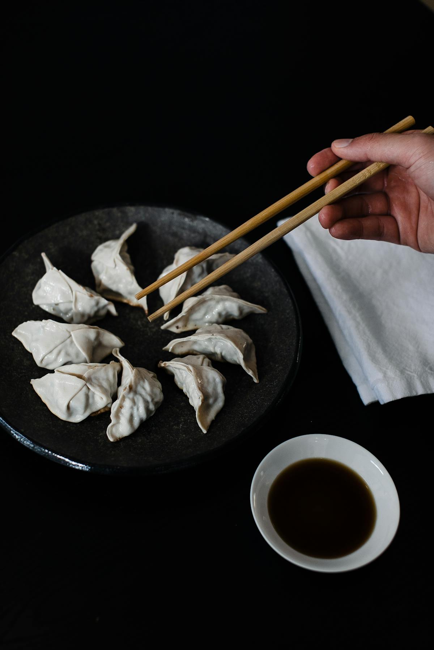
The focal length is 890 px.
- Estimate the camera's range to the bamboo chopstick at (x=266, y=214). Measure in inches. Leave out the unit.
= 23.8
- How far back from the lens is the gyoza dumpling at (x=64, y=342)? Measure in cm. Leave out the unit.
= 60.9
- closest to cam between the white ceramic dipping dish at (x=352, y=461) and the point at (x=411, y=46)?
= white ceramic dipping dish at (x=352, y=461)
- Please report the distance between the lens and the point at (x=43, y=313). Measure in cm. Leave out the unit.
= 65.4
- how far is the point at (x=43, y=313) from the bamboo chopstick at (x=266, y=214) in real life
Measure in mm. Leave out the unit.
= 181
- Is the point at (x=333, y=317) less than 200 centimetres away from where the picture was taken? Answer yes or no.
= yes
